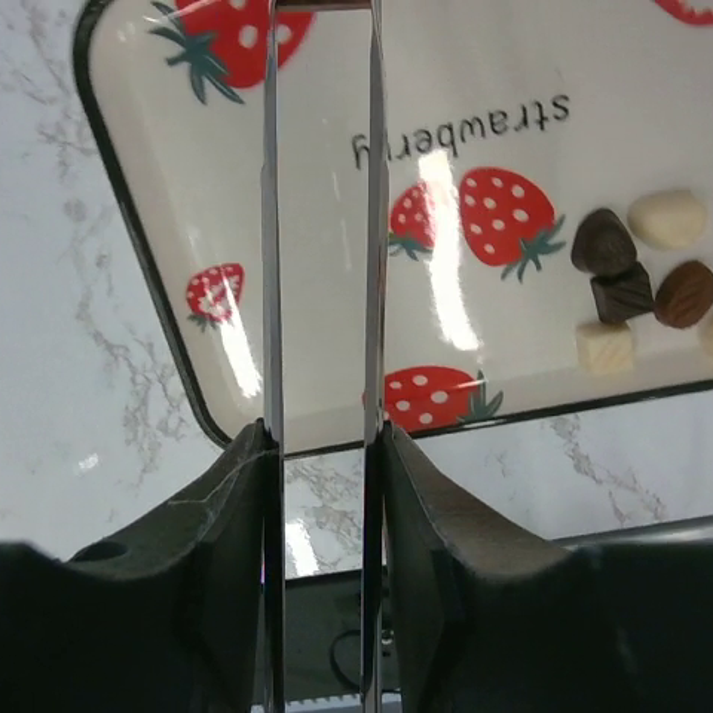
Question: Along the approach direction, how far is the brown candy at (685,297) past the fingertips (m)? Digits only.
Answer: 0.136

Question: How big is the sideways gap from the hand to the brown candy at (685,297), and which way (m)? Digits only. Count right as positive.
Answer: 0.187

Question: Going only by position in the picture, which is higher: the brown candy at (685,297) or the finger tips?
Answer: the brown candy at (685,297)

